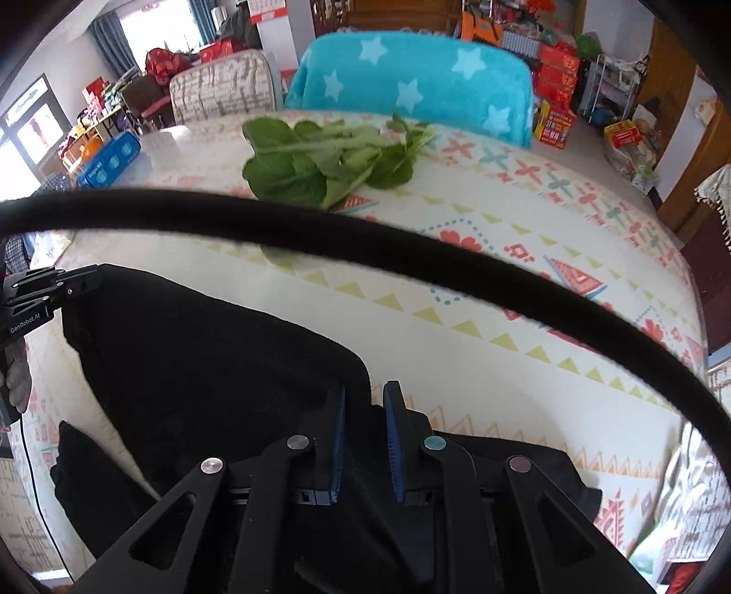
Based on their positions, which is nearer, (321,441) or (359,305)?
(321,441)

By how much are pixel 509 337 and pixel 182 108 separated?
92.4 cm

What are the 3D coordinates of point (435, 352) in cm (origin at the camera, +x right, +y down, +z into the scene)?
(5.1, 2.8, 19.1)

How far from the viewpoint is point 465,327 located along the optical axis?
0.645 ft

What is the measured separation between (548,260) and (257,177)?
0.996 feet

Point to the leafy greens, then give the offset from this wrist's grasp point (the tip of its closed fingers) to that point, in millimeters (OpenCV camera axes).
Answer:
(319,155), offset (-42, -189, 108)

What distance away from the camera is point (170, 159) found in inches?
14.77

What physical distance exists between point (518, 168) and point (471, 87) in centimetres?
17.4

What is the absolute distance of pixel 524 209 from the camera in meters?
0.24

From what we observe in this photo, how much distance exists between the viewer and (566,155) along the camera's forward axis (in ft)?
4.69

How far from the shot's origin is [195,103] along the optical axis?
488mm

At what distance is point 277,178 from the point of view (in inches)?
10.14

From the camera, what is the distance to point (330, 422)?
0.09 m

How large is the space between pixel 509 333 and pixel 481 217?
0.391 feet

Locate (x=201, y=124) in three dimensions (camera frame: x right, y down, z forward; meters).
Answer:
(-0.351, -0.410, 0.431)

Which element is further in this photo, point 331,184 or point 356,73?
point 356,73

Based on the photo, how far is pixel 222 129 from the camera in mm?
393

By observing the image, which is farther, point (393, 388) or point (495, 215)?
point (495, 215)

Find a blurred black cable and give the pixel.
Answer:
(365, 246)
